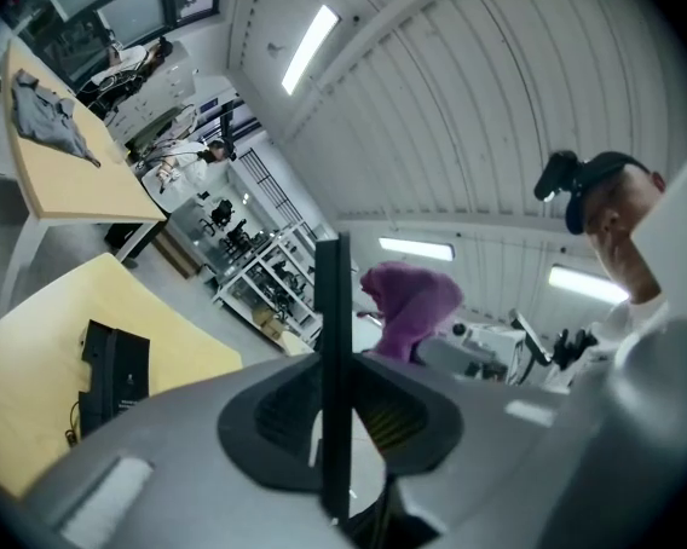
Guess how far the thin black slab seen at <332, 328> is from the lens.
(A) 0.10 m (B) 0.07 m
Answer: (A) 0.10 m
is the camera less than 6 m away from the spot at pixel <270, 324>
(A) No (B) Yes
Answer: (B) Yes
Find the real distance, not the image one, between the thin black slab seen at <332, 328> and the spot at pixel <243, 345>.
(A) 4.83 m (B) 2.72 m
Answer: (B) 2.72 m
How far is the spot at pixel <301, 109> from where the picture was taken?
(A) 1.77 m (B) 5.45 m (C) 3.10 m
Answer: (A) 1.77 m
